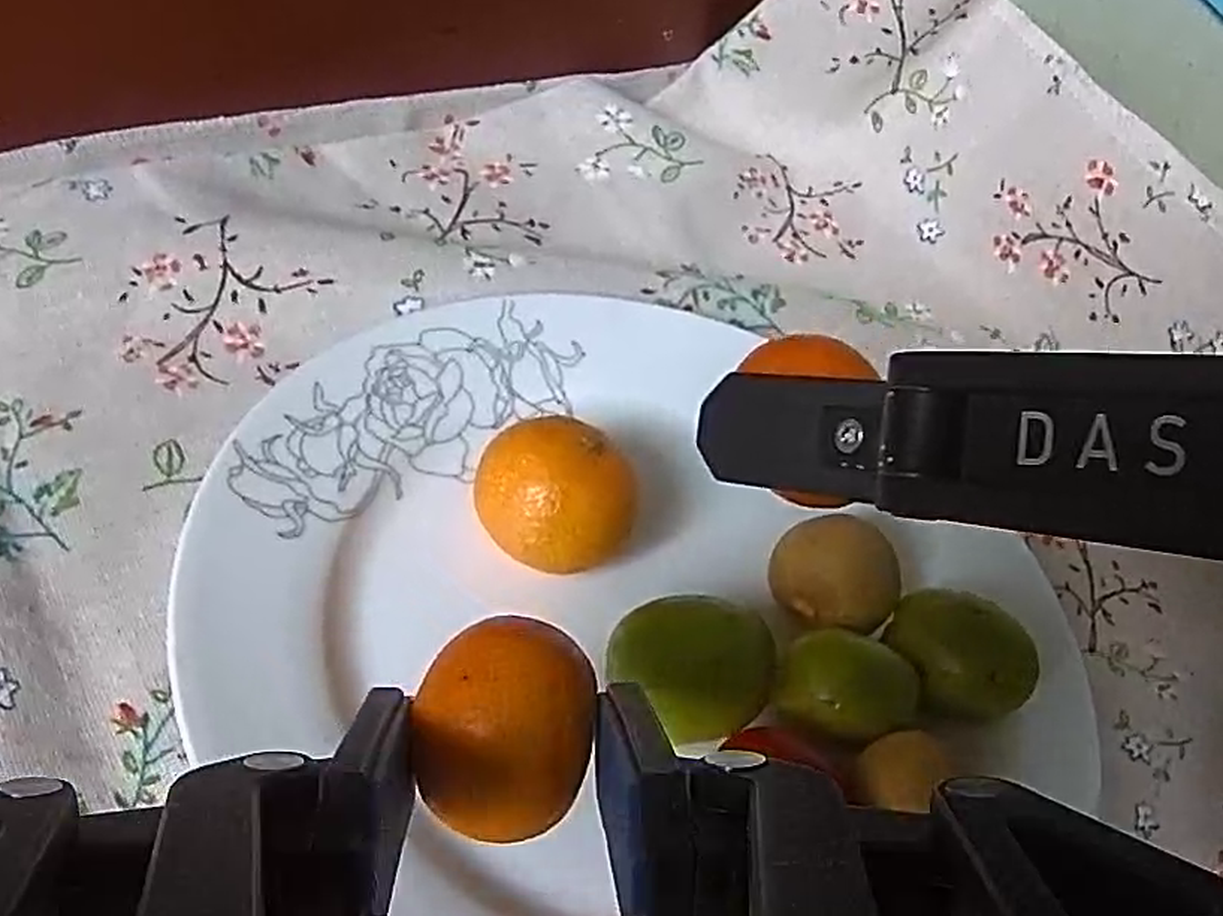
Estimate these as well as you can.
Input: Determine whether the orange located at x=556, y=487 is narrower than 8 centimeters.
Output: Yes.
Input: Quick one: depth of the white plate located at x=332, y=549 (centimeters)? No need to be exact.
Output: Roughly 22 centimeters from the viewpoint.
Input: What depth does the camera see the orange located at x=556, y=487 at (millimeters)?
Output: I'd say 222 millimeters.
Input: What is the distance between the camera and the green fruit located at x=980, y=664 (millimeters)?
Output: Somewhere near 215 millimeters.
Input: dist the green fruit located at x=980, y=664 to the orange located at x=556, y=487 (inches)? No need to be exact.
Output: I'd say 4 inches.
